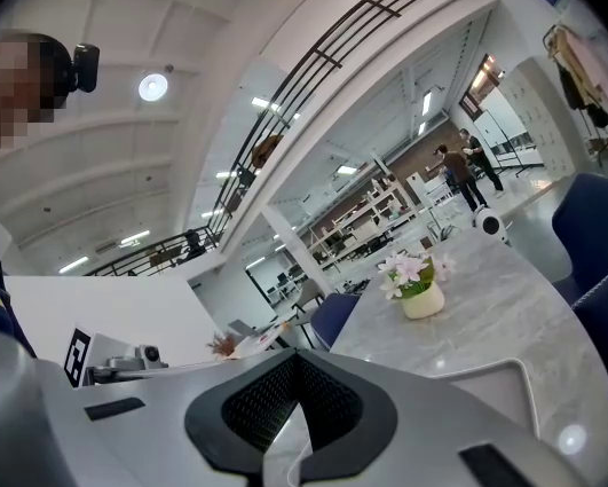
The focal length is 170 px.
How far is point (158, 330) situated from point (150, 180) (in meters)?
4.770

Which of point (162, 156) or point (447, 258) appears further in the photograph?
point (162, 156)

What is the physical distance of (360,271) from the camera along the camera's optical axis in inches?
122.42

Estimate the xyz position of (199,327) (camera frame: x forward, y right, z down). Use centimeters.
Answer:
(228.1, -166.5, 129.3)

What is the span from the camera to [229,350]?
1005 mm

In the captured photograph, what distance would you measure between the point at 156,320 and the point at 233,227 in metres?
2.604

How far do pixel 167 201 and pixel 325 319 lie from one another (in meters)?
6.724

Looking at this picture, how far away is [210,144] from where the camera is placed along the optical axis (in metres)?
3.778

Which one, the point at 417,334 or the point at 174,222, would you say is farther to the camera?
the point at 174,222

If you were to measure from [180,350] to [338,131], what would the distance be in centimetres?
410.8

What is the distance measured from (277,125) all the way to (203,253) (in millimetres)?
3703

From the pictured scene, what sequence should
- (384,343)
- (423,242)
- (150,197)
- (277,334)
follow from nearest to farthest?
1. (384,343)
2. (277,334)
3. (423,242)
4. (150,197)

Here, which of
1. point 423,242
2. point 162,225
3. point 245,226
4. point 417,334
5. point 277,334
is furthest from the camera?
point 162,225

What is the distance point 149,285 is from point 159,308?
1.354 feet

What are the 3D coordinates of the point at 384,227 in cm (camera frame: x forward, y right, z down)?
(245.1, 117.9, -25.4)

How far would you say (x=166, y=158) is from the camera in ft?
13.807

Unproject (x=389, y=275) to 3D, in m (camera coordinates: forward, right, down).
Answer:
(0.438, 0.234, 0.083)

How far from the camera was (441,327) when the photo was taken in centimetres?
33.7

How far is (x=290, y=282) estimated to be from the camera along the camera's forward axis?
5.348 meters

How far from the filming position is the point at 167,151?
4083 millimetres

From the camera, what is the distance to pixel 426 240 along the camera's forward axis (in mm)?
2284

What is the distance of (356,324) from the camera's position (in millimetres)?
627

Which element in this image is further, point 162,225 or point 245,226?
point 162,225
